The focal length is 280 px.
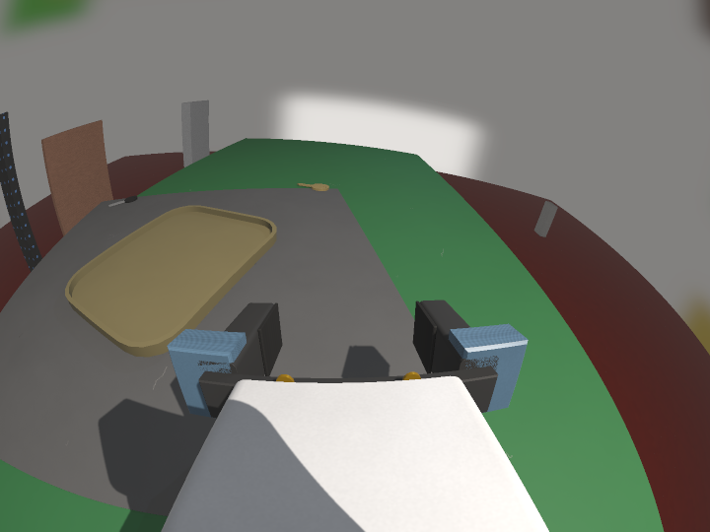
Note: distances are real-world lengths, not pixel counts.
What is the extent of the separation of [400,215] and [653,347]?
2734 mm

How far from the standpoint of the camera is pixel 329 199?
39.3cm

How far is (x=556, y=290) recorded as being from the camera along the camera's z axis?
1828 millimetres

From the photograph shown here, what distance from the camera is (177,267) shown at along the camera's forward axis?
214 millimetres

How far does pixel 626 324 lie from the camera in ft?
5.014

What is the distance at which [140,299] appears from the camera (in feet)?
0.572

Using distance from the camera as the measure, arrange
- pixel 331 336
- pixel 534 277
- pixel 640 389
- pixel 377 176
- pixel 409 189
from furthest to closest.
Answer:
pixel 534 277, pixel 640 389, pixel 377 176, pixel 409 189, pixel 331 336

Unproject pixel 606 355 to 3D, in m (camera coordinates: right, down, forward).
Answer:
(1.677, 0.594, 1.244)

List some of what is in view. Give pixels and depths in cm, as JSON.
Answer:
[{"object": "key", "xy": [317, 186], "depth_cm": 42.5}, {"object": "tray", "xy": [168, 275], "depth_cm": 20.3}]

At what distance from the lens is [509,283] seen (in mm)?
269

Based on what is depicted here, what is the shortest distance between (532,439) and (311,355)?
0.504 feet

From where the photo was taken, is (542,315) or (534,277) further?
(534,277)

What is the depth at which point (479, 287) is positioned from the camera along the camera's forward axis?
0.256 m

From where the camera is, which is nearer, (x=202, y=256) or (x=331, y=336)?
(x=331, y=336)

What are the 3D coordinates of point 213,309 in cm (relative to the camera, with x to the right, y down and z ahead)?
(-10.5, 3.2, 18.6)

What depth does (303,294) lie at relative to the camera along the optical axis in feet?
0.707

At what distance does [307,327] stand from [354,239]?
13.7cm

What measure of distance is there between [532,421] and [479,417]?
14.0cm
